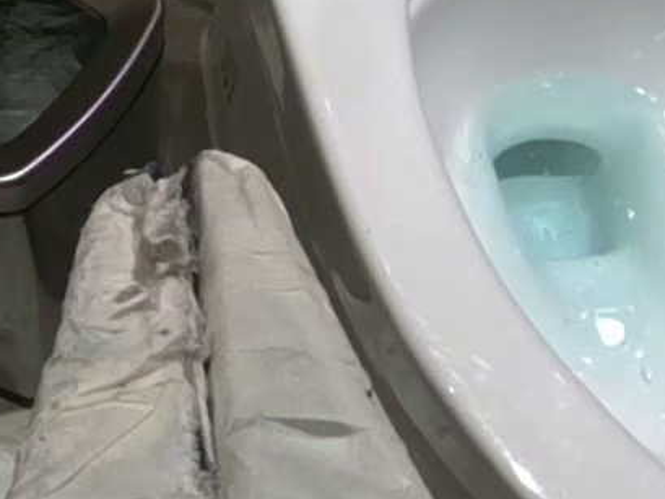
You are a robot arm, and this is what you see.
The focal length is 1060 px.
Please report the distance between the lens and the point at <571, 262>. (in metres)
0.624 m
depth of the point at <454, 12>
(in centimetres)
52.9 cm
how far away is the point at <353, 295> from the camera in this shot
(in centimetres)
42.1 cm
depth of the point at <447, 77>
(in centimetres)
54.3 cm
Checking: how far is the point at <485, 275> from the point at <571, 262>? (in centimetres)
23.0 cm
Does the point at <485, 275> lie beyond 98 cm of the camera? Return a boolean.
false
